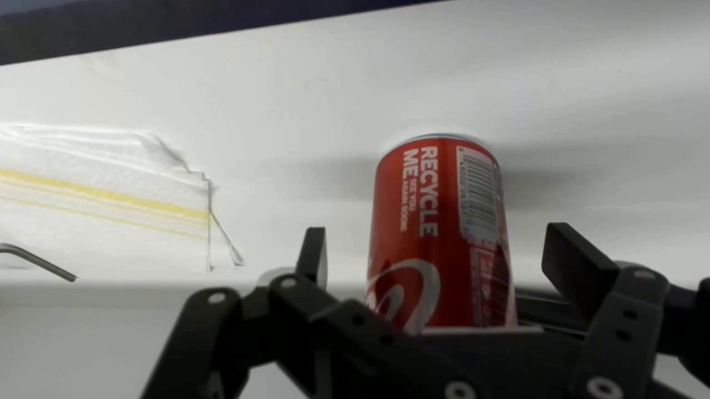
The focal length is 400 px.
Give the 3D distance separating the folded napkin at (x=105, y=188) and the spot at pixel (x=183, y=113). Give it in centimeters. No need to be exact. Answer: 10 cm
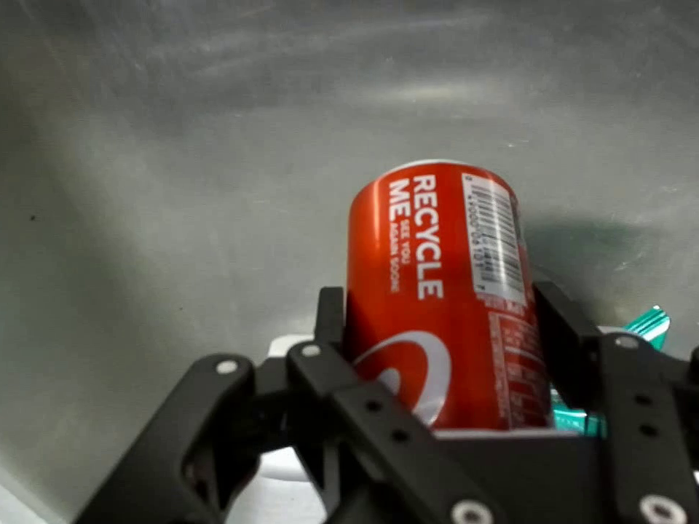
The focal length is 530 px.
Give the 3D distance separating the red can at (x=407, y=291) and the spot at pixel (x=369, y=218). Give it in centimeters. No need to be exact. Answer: 3 cm
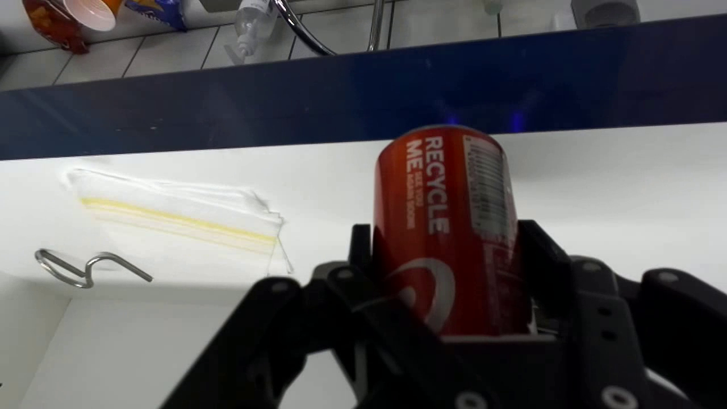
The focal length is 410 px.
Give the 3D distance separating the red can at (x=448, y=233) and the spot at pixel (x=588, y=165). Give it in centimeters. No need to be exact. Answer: 13 cm
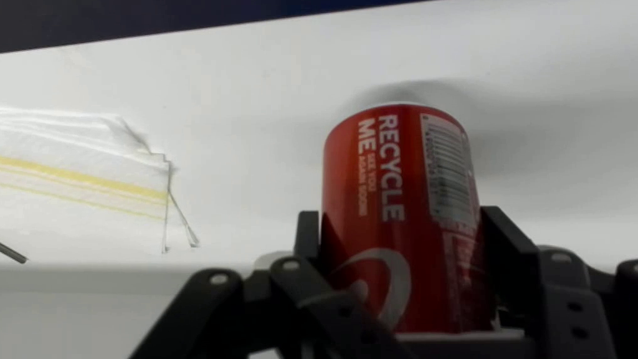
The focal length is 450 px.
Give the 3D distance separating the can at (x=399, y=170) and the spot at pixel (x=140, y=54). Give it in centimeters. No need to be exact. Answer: 12 cm
